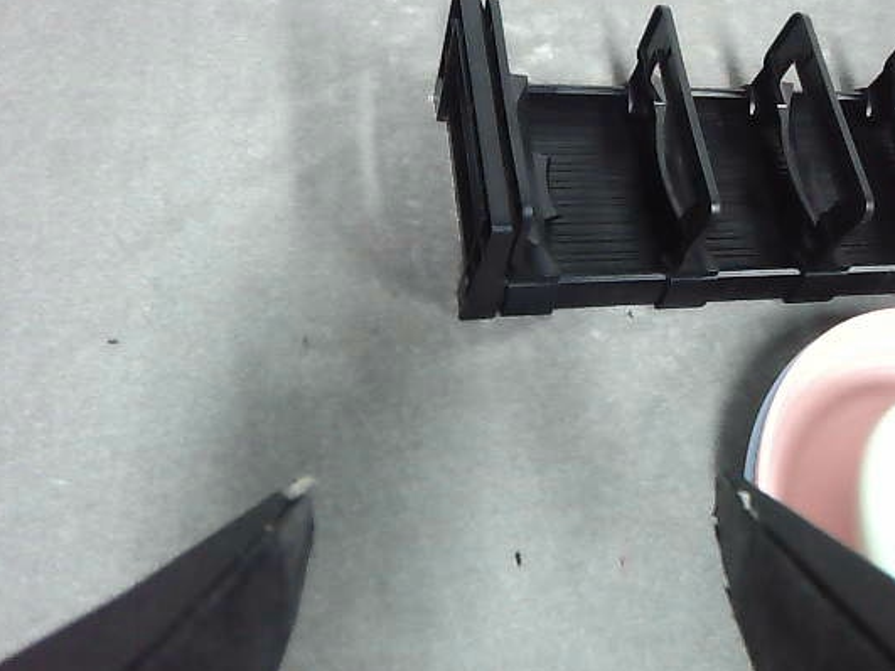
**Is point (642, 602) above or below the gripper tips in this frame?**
below

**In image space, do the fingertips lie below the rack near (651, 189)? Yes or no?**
yes

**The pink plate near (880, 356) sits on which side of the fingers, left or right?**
right

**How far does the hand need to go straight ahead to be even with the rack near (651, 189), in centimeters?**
26.6 centimeters

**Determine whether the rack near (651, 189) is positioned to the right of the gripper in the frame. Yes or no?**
yes

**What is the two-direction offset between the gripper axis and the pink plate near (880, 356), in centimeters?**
right by 16.7 centimeters and down by 7.1 centimeters

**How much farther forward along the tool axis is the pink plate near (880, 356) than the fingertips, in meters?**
0.221 meters

